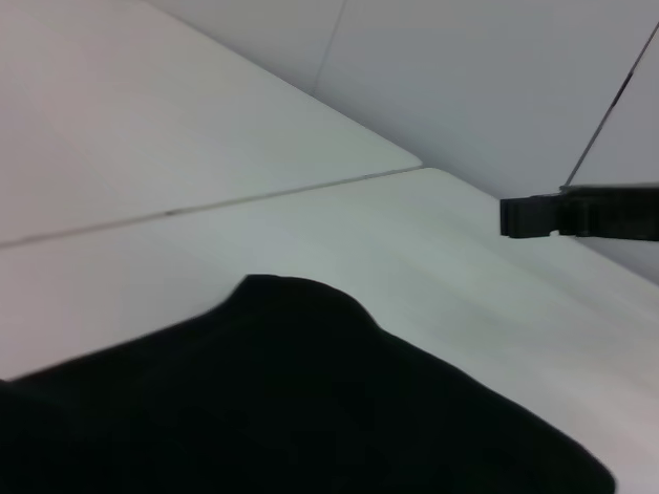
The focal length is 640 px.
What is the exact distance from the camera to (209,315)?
360 millimetres

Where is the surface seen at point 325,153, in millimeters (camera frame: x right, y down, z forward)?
(-4, -106, 726)

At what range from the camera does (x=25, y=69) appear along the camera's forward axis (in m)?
0.589

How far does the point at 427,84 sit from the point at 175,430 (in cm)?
69.6

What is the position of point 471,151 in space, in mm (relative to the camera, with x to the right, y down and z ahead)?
(190, -128, 860)

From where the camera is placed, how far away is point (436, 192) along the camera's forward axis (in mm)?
757

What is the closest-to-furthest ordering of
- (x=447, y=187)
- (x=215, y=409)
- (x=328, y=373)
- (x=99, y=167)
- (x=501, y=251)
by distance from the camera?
(x=215, y=409) → (x=328, y=373) → (x=99, y=167) → (x=501, y=251) → (x=447, y=187)

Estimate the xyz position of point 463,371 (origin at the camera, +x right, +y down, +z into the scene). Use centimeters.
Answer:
(8.4, 7.9, 40.6)

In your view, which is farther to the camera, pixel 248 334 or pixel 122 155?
pixel 122 155

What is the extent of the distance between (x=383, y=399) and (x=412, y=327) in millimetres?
111

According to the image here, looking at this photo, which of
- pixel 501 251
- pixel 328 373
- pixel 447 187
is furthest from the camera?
pixel 447 187

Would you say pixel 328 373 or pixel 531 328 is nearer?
pixel 328 373

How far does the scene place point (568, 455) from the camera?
0.358 metres

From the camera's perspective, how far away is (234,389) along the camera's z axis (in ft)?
1.002

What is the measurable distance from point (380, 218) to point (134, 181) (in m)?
0.236

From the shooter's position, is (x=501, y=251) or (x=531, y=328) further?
(x=501, y=251)

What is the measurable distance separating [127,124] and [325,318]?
0.972ft

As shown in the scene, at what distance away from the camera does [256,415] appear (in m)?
0.296

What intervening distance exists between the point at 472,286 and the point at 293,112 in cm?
37.6

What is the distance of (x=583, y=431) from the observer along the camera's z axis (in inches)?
16.17

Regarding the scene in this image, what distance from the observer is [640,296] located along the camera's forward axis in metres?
0.703

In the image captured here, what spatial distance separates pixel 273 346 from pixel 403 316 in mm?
139

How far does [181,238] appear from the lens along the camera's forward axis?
43.3cm
